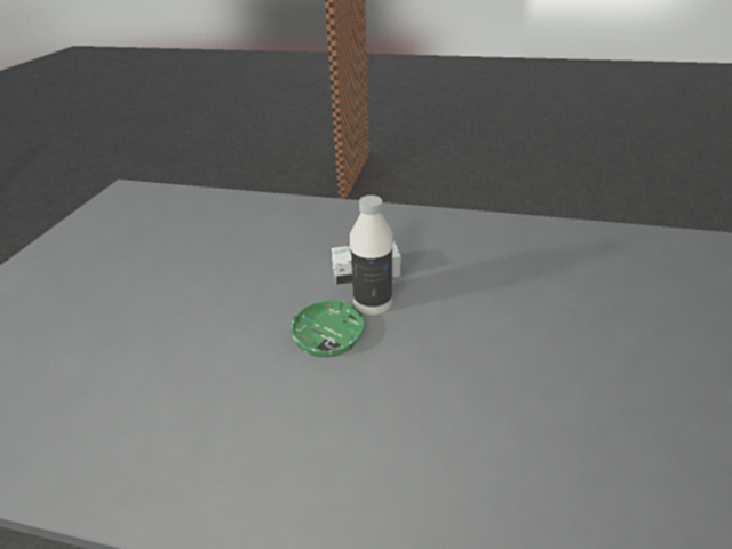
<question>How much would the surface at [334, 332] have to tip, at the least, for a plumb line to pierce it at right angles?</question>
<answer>0°</answer>
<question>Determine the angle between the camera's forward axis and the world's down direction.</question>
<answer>52°</answer>
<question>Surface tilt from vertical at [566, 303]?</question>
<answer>90°</answer>
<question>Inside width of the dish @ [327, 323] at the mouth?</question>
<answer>3.9 in</answer>
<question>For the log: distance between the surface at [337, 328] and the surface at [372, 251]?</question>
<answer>5.1 in</answer>
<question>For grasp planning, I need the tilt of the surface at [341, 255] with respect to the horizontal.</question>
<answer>0°</answer>
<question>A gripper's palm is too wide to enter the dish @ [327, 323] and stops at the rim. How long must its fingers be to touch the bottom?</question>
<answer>0.5 in</answer>
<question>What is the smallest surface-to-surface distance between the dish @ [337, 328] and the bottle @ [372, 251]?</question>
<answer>0.4 in</answer>
